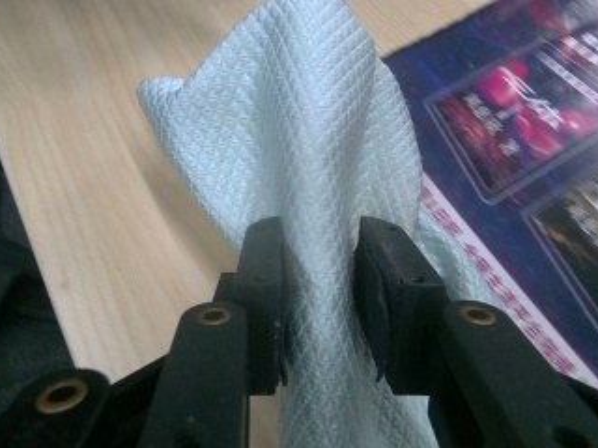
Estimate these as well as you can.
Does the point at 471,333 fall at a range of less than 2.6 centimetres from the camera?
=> No.
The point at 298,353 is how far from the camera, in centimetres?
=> Roughly 8.1 centimetres from the viewpoint.
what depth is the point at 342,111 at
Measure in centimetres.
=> That's 8.9 centimetres.
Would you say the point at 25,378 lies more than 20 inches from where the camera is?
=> No.
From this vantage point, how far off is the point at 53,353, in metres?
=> 0.195 metres, roughly.
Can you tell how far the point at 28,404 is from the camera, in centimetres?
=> It's roughly 5.1 centimetres from the lens.
